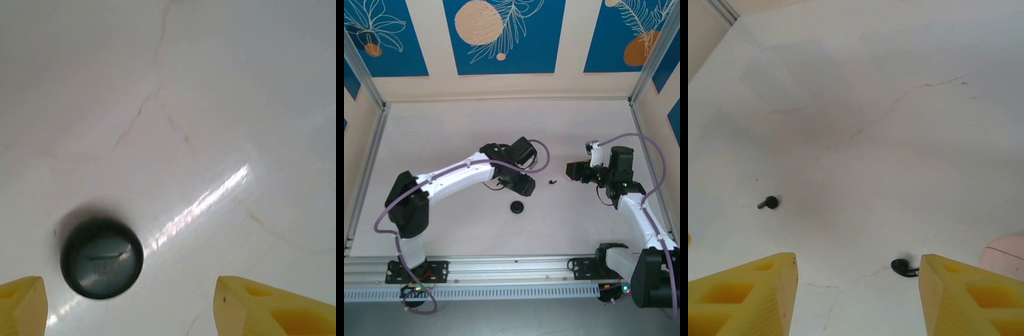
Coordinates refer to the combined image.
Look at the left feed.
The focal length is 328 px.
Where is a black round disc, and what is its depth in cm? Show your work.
Location: (101, 257)
Endpoints: (72, 289), (130, 231)
Apparent size = √((130 - 72)² + (289 - 231)²) = 82 px
Actual size ≈ 4.7 cm
Distance = focal length · actual size / apparent size = 328 · 4.7 / 82 = 18.8 cm
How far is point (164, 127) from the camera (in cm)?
20.0
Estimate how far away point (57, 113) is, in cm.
18.7
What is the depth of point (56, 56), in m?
0.18
